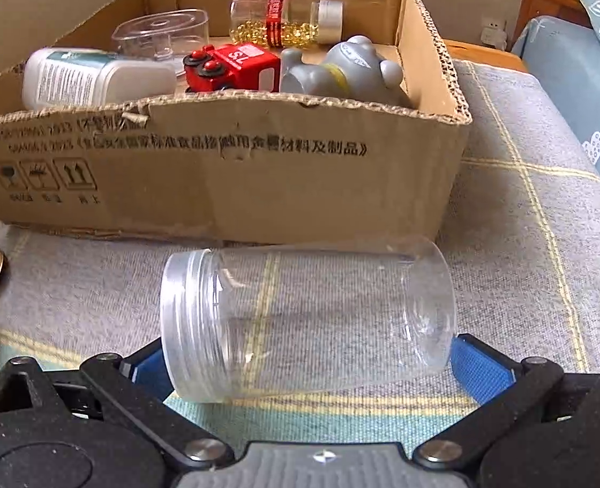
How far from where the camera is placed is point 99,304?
0.171m

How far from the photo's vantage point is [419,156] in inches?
5.36

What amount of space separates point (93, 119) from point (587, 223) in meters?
0.268

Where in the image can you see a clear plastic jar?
[308,322]

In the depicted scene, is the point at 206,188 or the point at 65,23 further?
the point at 65,23

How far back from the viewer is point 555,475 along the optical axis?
0.140ft

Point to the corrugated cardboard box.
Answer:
[209, 175]

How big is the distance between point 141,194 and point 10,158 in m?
0.077

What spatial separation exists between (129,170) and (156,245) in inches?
1.90

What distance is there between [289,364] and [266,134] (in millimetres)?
81

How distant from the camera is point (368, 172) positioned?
0.144 meters

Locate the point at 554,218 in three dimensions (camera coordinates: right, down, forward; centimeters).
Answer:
(15.1, -1.5, 20.2)

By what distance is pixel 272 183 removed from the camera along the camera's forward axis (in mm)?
154

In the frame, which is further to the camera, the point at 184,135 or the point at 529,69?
the point at 529,69

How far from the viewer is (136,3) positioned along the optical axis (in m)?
0.299

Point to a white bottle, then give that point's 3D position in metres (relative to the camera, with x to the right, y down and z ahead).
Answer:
[91,78], at (-0.108, -0.084, 0.172)

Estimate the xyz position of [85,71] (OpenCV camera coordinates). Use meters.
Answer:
(-0.113, -0.089, 0.173)

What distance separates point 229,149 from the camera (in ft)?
0.470

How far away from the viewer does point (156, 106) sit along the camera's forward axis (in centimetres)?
13.1

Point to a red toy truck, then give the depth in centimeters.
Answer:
[231,67], 21.9 centimeters

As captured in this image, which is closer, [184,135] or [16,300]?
[184,135]
